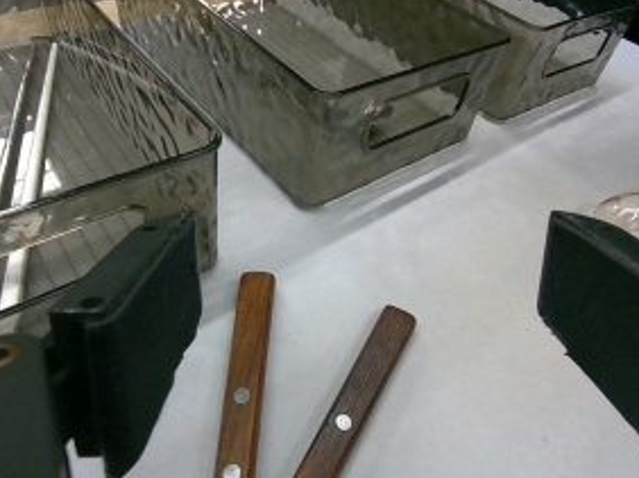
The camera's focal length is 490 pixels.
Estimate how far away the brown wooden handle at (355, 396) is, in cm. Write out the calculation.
True span ≈ 1.4 cm
Edge pixels: (340, 388), (372, 405)
Span in pixels = sqrt((372 - 340)^2 + (405 - 388)^2) = 36 px
Depth = focal length * true span / span in pixels = 490 * 1.4 / 36 = 19.1 cm
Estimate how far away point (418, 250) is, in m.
0.27
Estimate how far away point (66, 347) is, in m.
0.07
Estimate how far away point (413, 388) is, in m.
0.21
